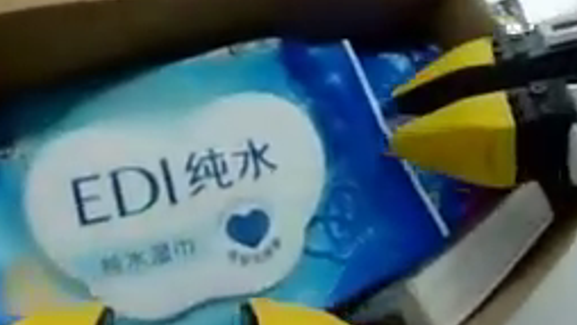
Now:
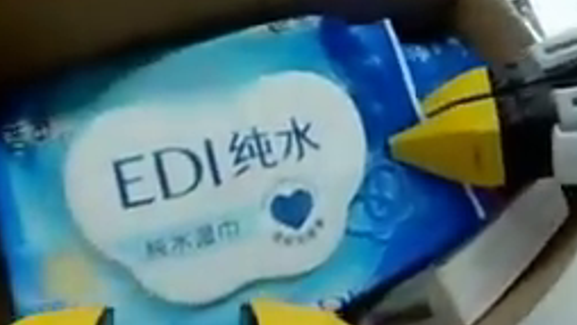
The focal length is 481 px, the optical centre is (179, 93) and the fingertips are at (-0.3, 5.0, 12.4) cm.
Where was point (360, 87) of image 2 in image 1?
[321, 105]
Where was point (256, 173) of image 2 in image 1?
[212, 193]
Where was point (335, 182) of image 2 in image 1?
[292, 203]
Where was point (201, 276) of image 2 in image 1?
[156, 293]
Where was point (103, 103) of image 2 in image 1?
[64, 124]
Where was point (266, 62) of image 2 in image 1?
[224, 84]
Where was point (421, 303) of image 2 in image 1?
[395, 314]
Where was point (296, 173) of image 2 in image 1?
[252, 193]
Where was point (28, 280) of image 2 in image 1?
out of view
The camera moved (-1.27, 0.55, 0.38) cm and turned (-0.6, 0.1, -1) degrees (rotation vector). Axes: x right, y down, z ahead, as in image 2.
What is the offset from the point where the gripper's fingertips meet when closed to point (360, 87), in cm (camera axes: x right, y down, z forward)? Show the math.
In image 1: (321, 105)
Lens distortion: too large to triangulate
Depth by eye ≈ 18.5 cm
Right of the camera ≈ 7.3 cm
Down from the camera ≈ -0.3 cm
From the fingertips = (right, down, depth) - fingertips = (7.3, -0.3, 18.5) - (-0.3, 5.0, 12.4) = (7.6, -5.3, 6.1) cm
Is that point where the fingertips would close? no
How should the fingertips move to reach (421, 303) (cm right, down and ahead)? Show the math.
In image 1: (395, 314)
Lens distortion: too large to triangulate
Depth by eye ≈ 15.9 cm
Right of the camera ≈ 9.5 cm
Down from the camera ≈ 8.3 cm
From the fingertips = (right, down, depth) - fingertips = (9.5, 8.3, 15.9) - (-0.3, 5.0, 12.4) = (9.8, 3.3, 3.5) cm
Is that point where the fingertips would close? no
